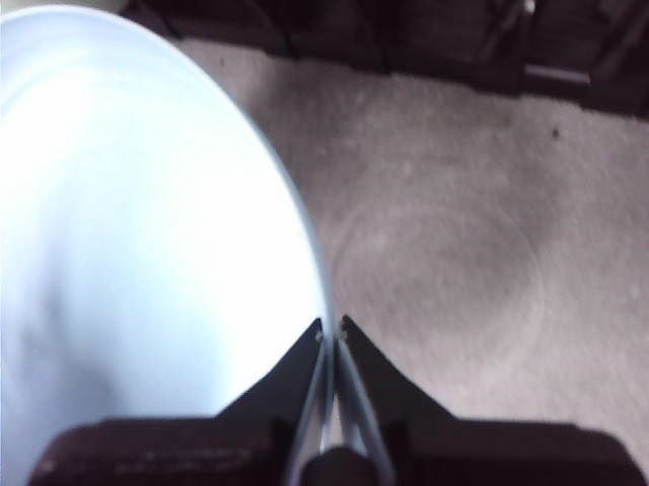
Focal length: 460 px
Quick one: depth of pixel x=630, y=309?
Maybe 21.5 cm.
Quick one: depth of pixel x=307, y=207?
Maybe 28.3 cm.
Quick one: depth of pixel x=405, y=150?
Maybe 26.0 cm.
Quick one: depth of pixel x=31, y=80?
Maybe 16.2 cm.
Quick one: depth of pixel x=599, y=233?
Maybe 22.1 cm.
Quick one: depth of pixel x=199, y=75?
Maybe 13.5 cm.
